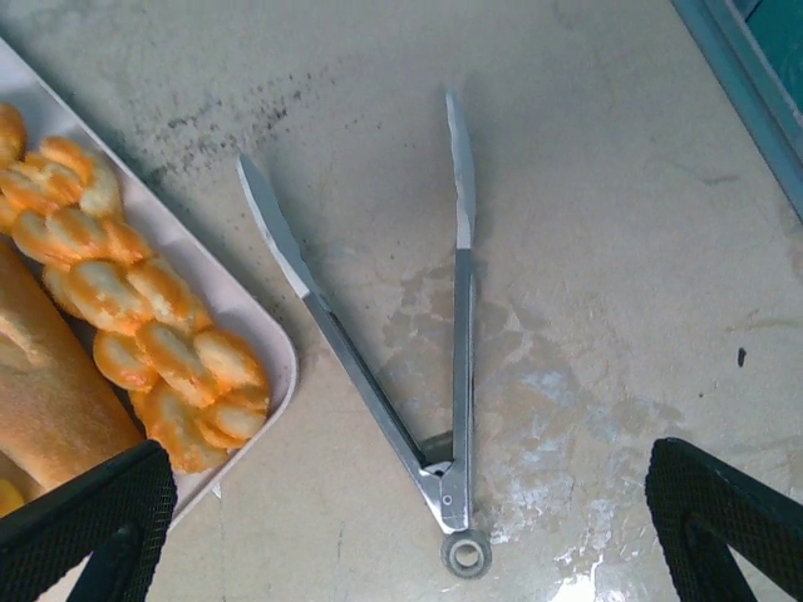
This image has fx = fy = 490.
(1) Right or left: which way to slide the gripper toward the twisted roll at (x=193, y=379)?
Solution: left
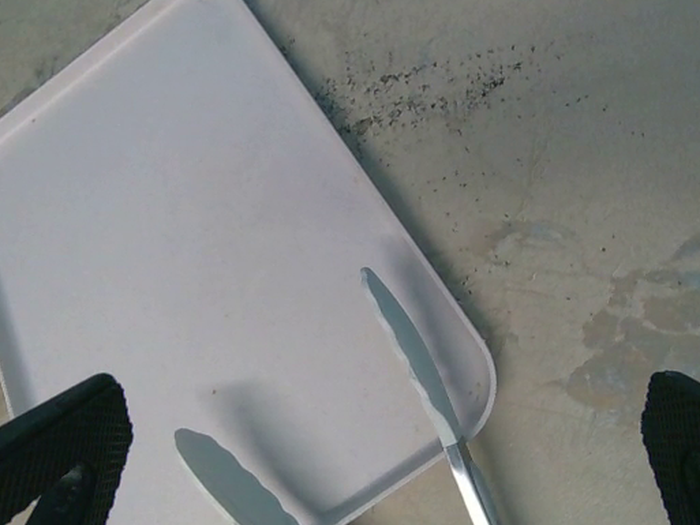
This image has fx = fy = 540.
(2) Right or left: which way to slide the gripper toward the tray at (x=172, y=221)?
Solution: left
